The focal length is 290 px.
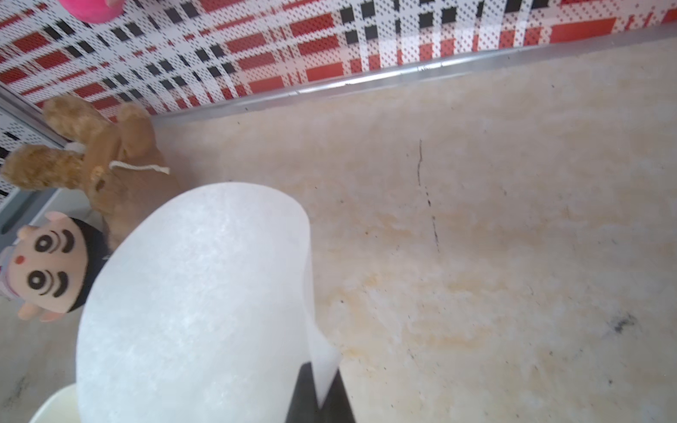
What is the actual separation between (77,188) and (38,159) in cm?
6.2

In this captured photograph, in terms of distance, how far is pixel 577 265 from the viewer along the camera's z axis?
0.969 feet

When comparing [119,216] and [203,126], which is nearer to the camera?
[119,216]

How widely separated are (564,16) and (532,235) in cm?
30.6

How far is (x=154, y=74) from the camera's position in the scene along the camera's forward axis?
0.541 meters

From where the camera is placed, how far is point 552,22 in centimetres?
43.2

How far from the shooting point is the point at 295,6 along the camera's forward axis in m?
0.434

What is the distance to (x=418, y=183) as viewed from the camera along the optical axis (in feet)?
1.230

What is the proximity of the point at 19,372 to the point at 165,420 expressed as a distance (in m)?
0.531

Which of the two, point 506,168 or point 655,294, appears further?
point 506,168

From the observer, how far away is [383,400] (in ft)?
0.916

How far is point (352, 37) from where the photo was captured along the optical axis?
0.475m

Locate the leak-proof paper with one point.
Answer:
[191,327]

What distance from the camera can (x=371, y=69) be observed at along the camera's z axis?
1.662ft

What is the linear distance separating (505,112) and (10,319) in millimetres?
826

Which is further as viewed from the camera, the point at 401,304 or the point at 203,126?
the point at 203,126

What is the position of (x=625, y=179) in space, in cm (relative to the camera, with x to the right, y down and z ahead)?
(29.2, -2.9, 32.1)

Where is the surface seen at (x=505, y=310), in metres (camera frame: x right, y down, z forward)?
(0.161, 0.090, 0.292)
